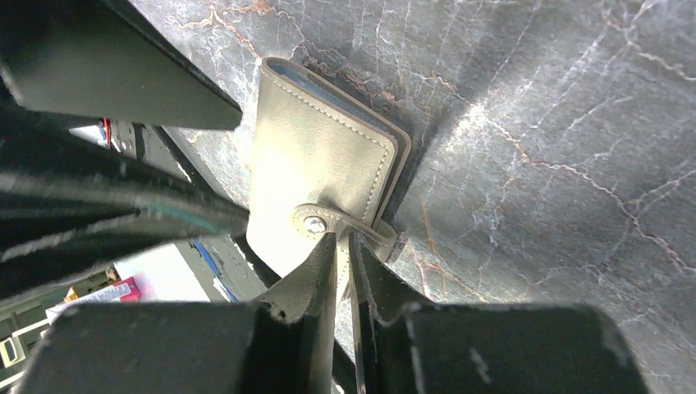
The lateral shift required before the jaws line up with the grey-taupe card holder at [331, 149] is 4 mm left.
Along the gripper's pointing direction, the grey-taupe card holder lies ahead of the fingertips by 21 mm.
